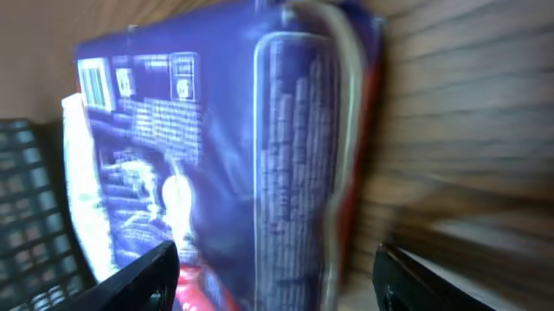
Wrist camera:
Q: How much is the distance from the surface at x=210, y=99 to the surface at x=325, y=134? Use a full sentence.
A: The direct distance between the surface at x=210, y=99 and the surface at x=325, y=134 works out to 4.0 cm.
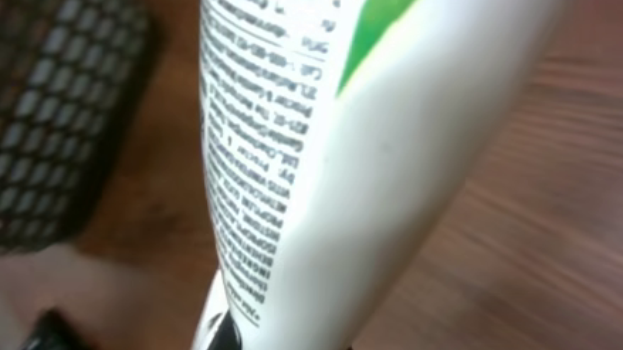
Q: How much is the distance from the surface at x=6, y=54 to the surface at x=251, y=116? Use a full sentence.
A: The direct distance between the surface at x=6, y=54 and the surface at x=251, y=116 works out to 46.3 cm.
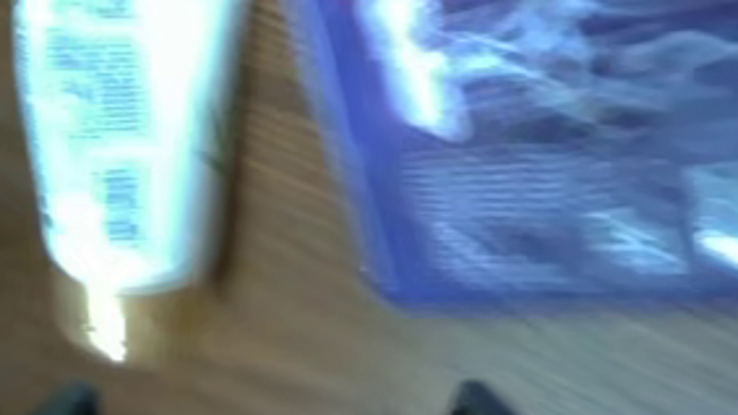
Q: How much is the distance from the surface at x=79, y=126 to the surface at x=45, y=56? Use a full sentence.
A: The direct distance between the surface at x=79, y=126 and the surface at x=45, y=56 works out to 2.1 cm.
